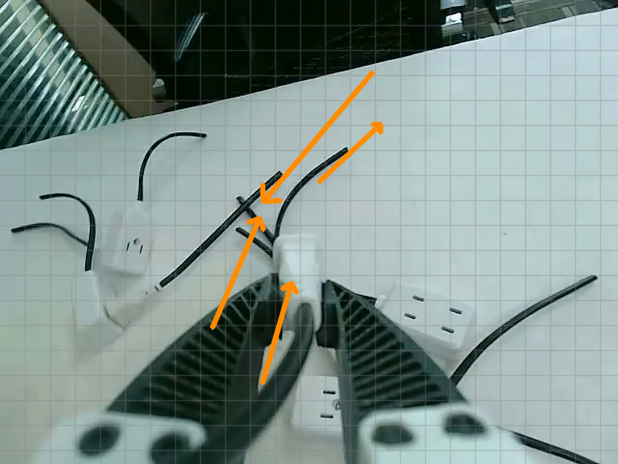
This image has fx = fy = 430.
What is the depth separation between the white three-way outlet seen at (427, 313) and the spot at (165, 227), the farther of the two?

12.4 centimetres

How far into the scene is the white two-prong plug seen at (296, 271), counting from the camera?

13.4 centimetres

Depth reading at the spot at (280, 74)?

69.0 centimetres

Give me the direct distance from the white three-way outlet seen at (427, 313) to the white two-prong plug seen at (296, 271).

13.1 centimetres

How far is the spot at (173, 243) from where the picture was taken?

35.3 centimetres

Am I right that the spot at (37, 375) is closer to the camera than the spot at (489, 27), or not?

yes

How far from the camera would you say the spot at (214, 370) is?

9.2 centimetres

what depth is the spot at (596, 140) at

30.4 centimetres

